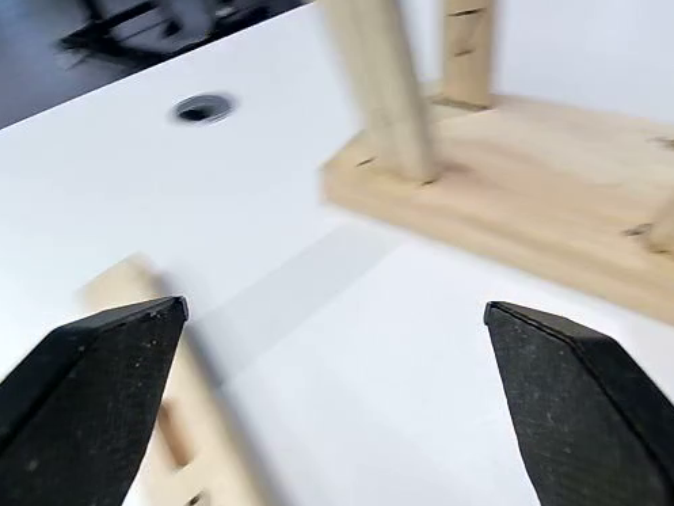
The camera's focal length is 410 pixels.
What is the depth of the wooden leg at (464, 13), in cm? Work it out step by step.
Physical span: about 2.7 cm
Edges: (444, 13), (493, 15)
Span in pixels = sqrt((493 - 444)^2 + (15 - 13)^2) = 49 px
Distance from the camera = focal length * physical span / span in pixels = 410 * 2.7 / 49 = 22.6 cm
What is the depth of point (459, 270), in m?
0.222
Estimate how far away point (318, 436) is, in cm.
17.5
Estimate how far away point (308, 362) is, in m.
0.196
